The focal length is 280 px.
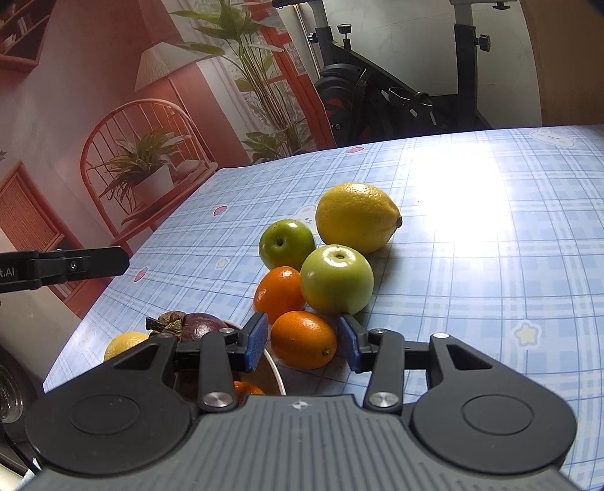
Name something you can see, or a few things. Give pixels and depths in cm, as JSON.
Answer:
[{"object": "worktop", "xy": [491, 242], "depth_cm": 17.4}, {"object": "bowl", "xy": [275, 372], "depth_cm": 14.1}]

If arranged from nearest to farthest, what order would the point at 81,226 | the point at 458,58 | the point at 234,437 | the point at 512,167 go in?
the point at 234,437 < the point at 512,167 < the point at 458,58 < the point at 81,226

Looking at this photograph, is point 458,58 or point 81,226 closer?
point 458,58

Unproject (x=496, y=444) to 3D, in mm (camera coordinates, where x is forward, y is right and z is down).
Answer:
(34, 39, 38)

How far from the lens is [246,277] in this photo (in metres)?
0.267

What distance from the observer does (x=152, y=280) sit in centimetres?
34.9

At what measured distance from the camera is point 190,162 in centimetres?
86.6

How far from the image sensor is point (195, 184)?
0.893 m

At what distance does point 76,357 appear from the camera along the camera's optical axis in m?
0.295

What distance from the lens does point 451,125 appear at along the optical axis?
0.776 m

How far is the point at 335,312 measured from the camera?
166mm

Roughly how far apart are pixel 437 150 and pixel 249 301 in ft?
0.911

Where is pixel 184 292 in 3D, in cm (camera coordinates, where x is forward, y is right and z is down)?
(29.2, -12.5, 4.8)

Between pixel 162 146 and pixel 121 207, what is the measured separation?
237mm

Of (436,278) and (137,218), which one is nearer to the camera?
(436,278)

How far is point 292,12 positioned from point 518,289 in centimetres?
166.6

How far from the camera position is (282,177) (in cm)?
41.8

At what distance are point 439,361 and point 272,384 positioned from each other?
0.097 meters
